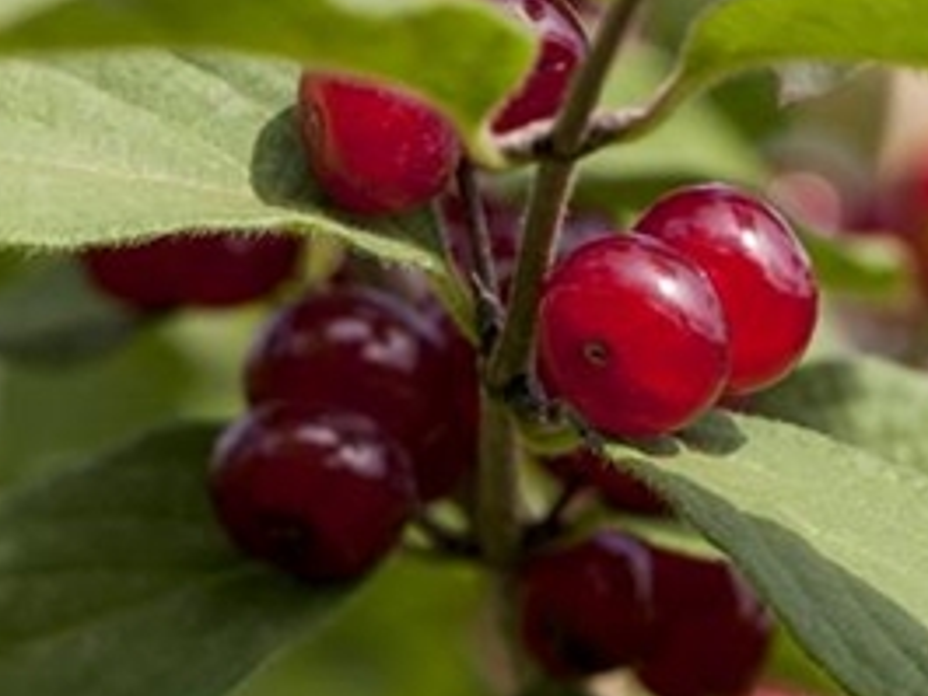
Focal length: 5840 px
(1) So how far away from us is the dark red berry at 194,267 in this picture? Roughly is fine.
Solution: Around 26 centimetres.
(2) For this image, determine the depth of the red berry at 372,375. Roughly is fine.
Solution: Roughly 24 centimetres.
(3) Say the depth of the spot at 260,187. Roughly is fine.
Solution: I'd say 22 centimetres.
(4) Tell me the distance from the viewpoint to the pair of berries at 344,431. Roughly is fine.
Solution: Close to 24 centimetres.
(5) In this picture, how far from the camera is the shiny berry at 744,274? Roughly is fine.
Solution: It's about 23 centimetres away.
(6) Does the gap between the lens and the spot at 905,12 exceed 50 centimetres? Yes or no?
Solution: no
